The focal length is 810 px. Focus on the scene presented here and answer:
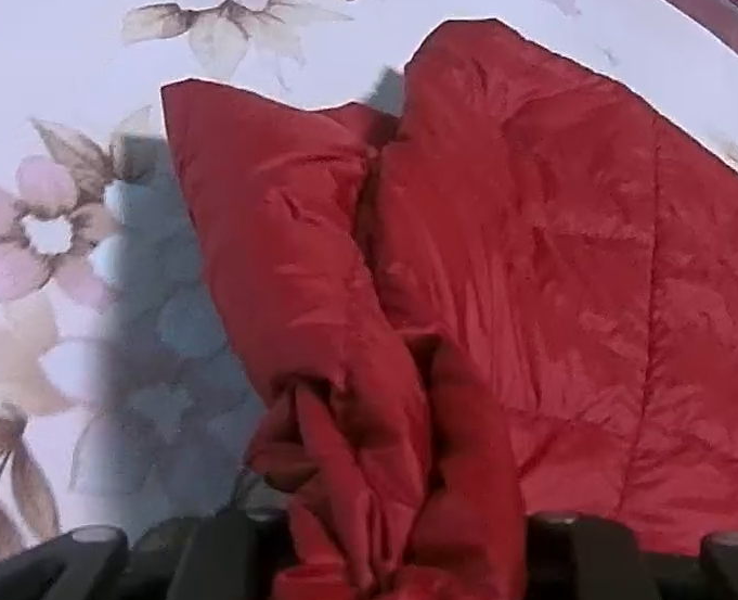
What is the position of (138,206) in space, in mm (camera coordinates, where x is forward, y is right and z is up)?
(236, -70, 28)

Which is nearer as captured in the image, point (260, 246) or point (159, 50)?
point (260, 246)

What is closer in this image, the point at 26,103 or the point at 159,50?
the point at 26,103

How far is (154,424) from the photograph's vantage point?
193 millimetres

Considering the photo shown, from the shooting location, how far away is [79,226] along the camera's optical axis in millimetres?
219

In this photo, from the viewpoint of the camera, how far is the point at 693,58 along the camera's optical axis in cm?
59.5

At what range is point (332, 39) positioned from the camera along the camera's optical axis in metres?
0.354

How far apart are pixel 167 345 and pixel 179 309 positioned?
13 mm

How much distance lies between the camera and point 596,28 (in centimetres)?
53.2

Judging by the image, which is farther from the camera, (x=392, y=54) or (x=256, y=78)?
(x=392, y=54)

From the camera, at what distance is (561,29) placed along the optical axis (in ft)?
1.636

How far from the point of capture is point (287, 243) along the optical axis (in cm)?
16.2

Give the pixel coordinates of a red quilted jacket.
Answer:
(611, 294)

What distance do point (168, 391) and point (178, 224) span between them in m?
0.060

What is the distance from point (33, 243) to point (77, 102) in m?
0.065

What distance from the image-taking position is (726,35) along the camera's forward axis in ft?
6.108

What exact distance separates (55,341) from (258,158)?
69mm

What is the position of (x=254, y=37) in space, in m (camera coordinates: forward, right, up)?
(0.325, -0.049, 0.109)
